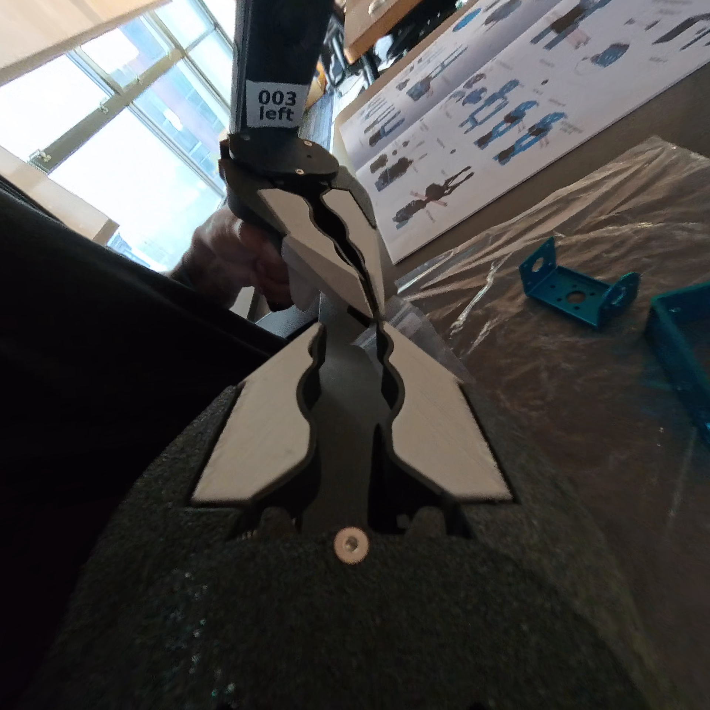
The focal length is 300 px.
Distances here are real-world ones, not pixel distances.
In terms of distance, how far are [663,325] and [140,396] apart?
0.28 metres

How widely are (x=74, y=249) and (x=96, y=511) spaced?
161 mm

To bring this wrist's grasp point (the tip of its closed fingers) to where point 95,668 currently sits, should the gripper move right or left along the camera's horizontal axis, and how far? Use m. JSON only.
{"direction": "left", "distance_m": 0.033}

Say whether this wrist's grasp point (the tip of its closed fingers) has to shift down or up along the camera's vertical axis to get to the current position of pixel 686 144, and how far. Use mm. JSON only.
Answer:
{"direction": "up", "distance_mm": 101}

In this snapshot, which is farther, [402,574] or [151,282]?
[151,282]

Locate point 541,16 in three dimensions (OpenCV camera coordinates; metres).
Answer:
(0.191, -0.347, 0.306)

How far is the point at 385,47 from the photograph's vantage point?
1.11 meters

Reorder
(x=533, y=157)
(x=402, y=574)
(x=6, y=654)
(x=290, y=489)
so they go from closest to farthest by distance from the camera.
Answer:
1. (x=402, y=574)
2. (x=290, y=489)
3. (x=6, y=654)
4. (x=533, y=157)

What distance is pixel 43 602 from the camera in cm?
13.3

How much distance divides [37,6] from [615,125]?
9.136ft

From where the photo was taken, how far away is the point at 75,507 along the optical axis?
0.518 feet

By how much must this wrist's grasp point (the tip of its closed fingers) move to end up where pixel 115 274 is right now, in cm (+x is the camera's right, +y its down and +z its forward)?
(-16.7, -4.2, 5.7)

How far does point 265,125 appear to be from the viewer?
0.20 metres

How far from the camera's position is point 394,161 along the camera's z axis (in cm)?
34.1

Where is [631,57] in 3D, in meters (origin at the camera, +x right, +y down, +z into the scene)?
(0.201, -0.216, 0.216)

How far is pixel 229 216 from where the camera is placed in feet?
0.73

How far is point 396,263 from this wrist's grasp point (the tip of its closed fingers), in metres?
0.13

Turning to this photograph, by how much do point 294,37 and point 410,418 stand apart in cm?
20.6

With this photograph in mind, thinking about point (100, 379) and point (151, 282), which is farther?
point (151, 282)

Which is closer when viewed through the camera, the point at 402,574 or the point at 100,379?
the point at 402,574

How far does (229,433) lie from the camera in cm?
7.8

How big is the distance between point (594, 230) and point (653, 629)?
0.594 ft

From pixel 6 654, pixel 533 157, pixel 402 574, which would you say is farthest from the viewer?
pixel 533 157

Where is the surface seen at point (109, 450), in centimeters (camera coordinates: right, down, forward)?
(-15.0, 5.9, 18.2)

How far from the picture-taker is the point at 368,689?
38mm

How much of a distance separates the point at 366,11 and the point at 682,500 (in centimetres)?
128.5

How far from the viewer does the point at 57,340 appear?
0.587 ft
